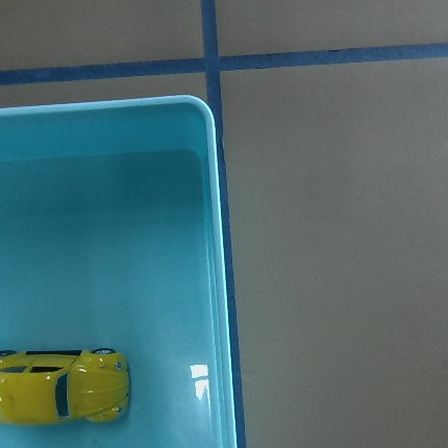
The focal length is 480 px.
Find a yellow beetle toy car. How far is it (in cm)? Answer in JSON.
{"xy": [52, 387], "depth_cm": 31.4}
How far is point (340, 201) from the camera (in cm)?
35.6
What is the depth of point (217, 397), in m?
0.357
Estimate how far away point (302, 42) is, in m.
0.349
